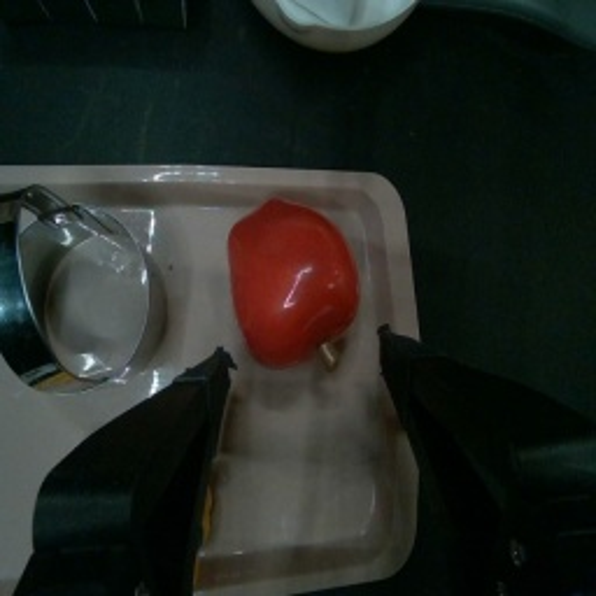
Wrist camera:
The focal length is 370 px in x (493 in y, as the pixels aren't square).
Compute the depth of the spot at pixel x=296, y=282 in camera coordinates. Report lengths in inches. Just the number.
5.3
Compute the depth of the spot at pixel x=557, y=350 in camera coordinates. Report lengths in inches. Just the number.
8.3
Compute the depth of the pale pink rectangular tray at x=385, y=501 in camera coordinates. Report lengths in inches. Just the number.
7.1
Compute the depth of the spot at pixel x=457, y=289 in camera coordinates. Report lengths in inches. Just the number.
8.0
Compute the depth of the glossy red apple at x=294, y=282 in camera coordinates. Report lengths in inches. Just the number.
5.3
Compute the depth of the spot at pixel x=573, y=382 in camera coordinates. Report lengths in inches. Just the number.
8.3
